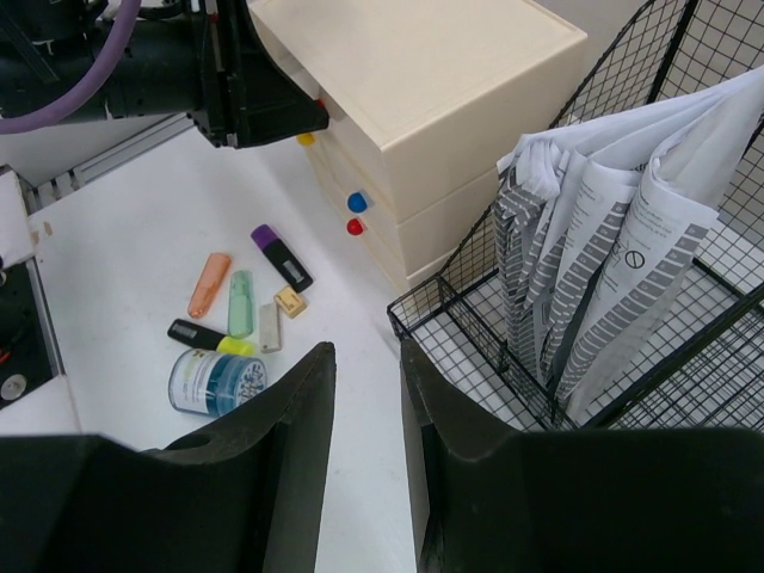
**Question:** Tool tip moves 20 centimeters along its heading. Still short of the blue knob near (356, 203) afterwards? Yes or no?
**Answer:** yes

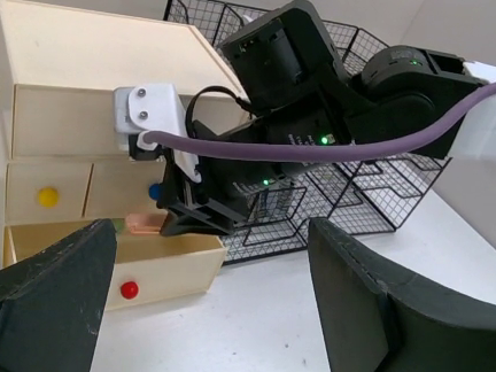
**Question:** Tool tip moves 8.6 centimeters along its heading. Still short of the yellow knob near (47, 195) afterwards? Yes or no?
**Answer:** yes

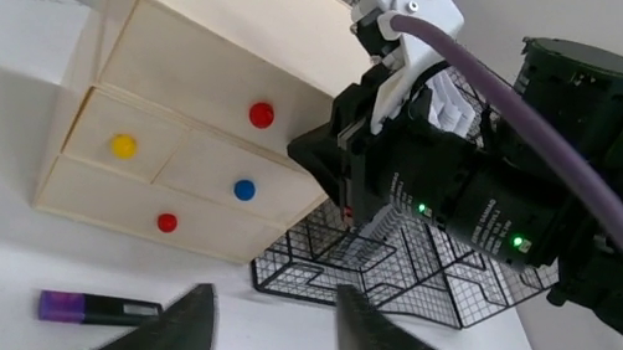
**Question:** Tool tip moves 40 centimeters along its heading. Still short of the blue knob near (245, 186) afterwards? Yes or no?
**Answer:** no

